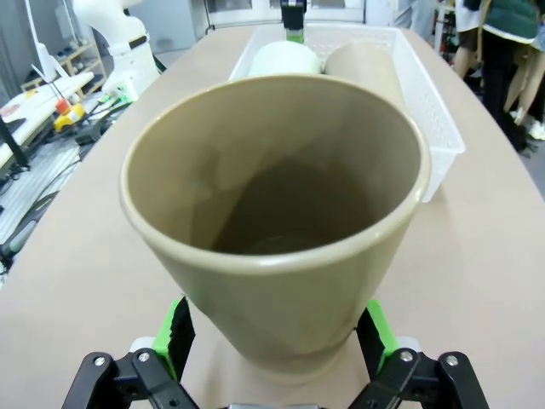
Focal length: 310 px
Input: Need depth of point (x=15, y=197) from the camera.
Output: About 58.7 cm.
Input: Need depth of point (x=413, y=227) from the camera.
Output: About 25.3 cm.
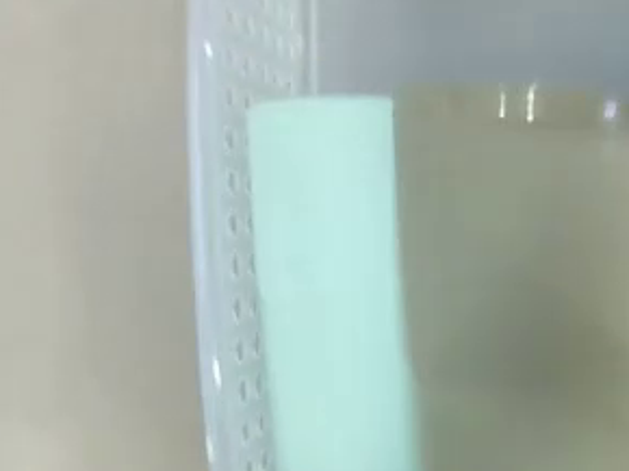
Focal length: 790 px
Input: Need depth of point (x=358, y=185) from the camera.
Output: About 18.3 cm.
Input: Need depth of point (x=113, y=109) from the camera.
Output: About 31.6 cm.
